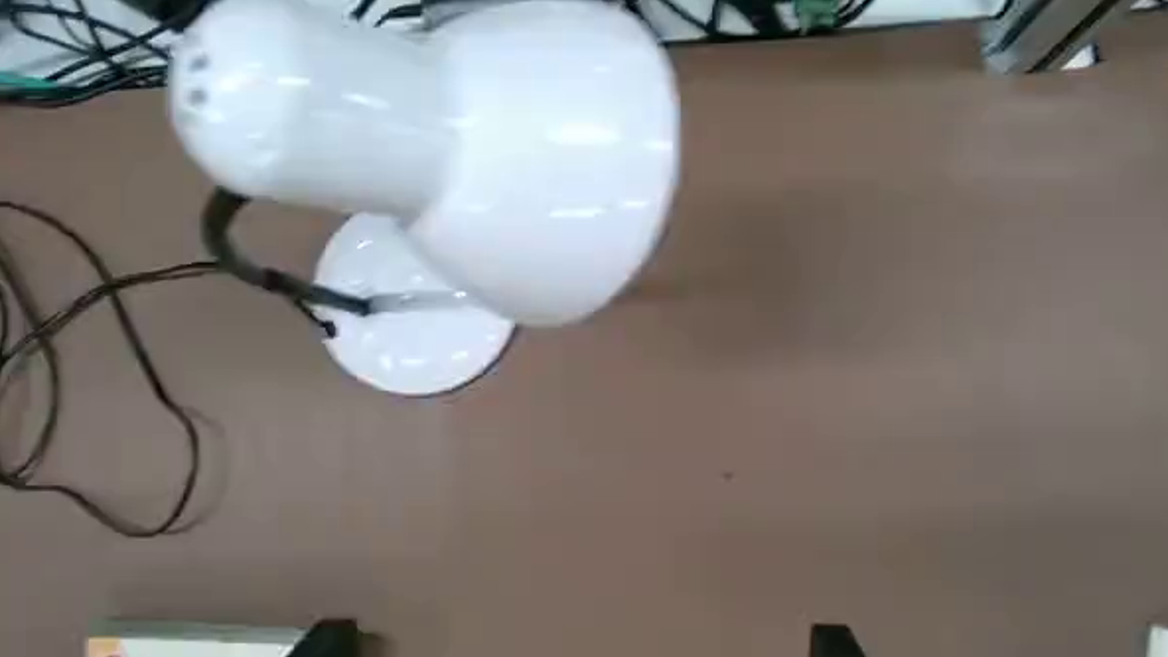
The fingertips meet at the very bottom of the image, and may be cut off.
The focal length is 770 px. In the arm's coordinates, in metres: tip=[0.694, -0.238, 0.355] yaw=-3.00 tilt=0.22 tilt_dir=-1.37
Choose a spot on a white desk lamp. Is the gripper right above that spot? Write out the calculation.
White desk lamp: at (496, 146)
Going straight down, the gripper lands at: (632, 510)
Offset right in the picture ≈ -0.032 m
Offset up in the picture ≈ 0.127 m
Picture right, in the arm's axes = (cos(yaw), sin(yaw)) = (cos(-3.00), sin(-3.00)) = (-0.990, -0.141)
Picture up, in the arm's axes = (-sin(yaw), cos(yaw)) = (0.141, -0.990)
Move = offset right × picture right + offset up × picture up = -0.032 × (-0.990, -0.141) + 0.127 × (0.141, -0.990) = (0.050, -0.121) m
Target = tip + move = (0.694, -0.238) + (0.050, -0.121) = (0.744, -0.359) m
Distance to move = √(0.050² + (-0.121)²) = 0.131 m
Lined up (within 0.02 m)? 0.131 ≥ 0.02, so no
